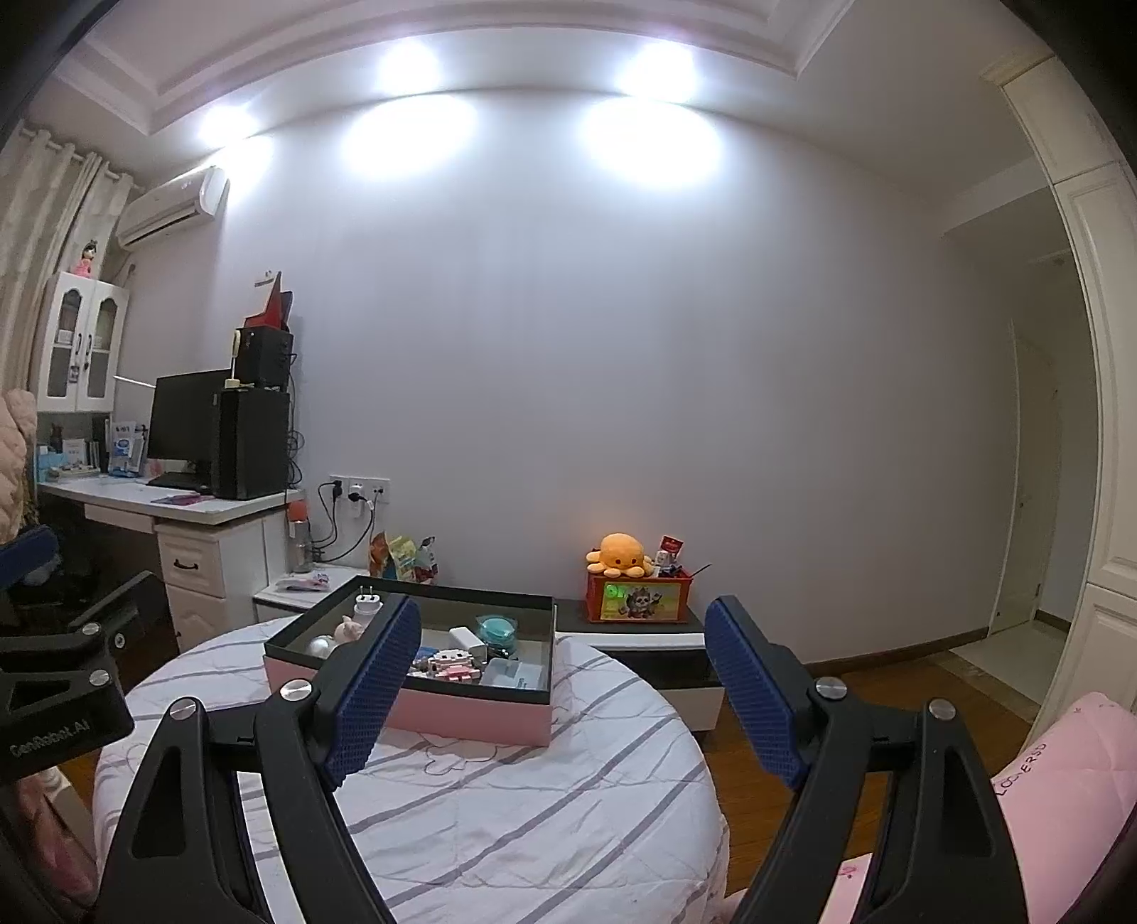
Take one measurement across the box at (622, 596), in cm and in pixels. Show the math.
True span ≈ 33.3 cm
Edge pixels: (585, 596), (687, 596)
Span in the image = 687 − 585 = 102 px
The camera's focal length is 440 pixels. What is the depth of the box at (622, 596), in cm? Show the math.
Distance from the camera = focal length × true span ÷ span in the image = 440 × 33.3 ÷ 102 = 143.6 cm
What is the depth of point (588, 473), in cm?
152.2
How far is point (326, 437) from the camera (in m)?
1.468
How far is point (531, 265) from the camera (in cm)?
143.5
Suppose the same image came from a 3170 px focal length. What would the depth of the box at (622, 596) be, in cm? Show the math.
Distance from the camera = focal length × true span ÷ span in the image = 3170 × 33.3 ÷ 102 = 1034.9 cm
